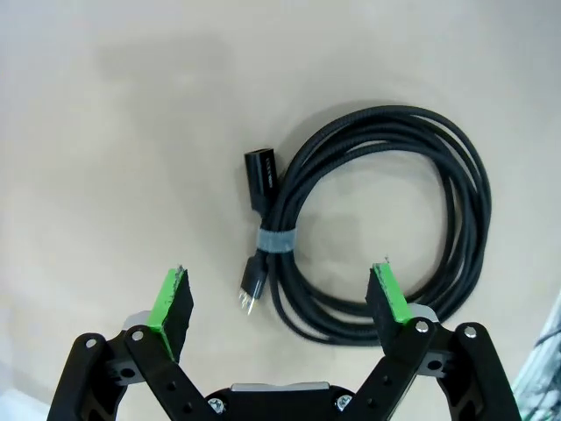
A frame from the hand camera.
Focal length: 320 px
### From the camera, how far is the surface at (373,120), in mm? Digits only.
154

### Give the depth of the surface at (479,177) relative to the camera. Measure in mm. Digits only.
159

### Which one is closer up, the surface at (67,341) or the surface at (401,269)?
surface at (401,269)

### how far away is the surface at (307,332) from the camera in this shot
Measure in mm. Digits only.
195

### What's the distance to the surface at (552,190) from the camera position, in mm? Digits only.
165

